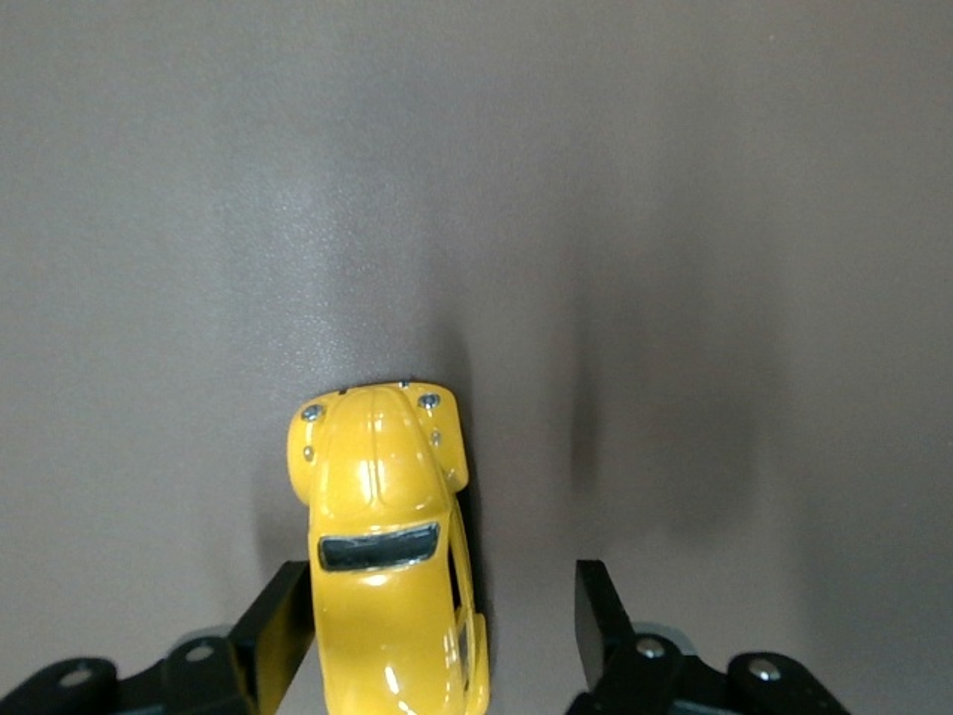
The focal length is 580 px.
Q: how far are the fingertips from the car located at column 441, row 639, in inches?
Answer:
1.0 in.
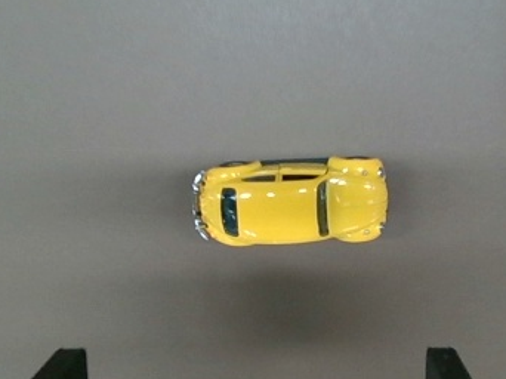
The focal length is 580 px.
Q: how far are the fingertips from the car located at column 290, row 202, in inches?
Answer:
5.3 in.
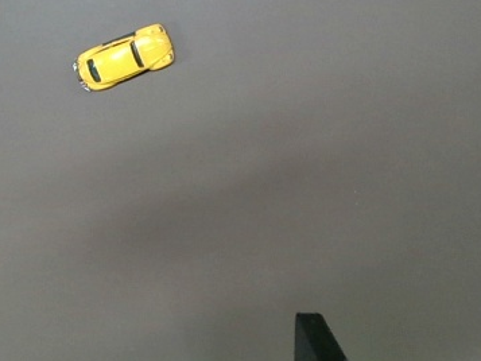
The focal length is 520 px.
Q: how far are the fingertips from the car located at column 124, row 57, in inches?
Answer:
16.4 in.
